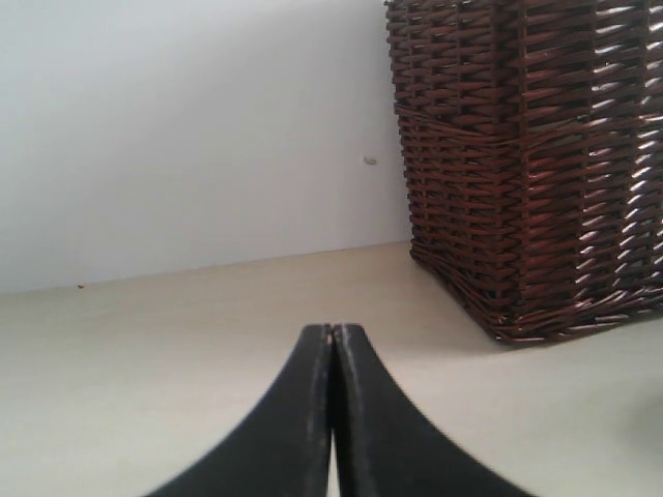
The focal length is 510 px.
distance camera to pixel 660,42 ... 37.3 centimetres
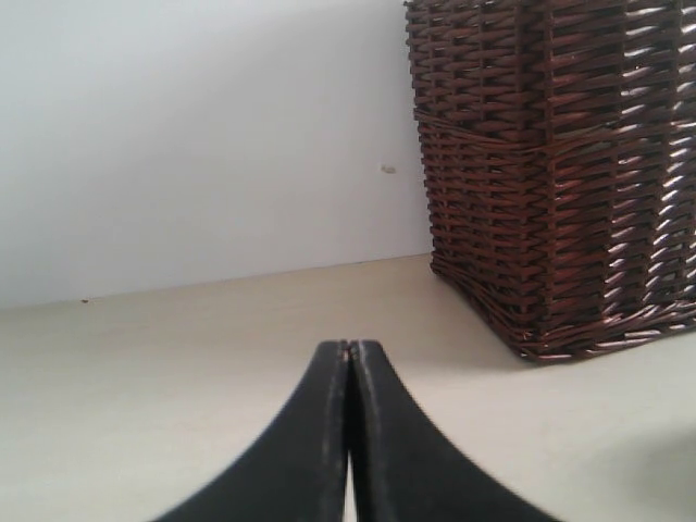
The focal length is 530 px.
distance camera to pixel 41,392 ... 51.8 centimetres
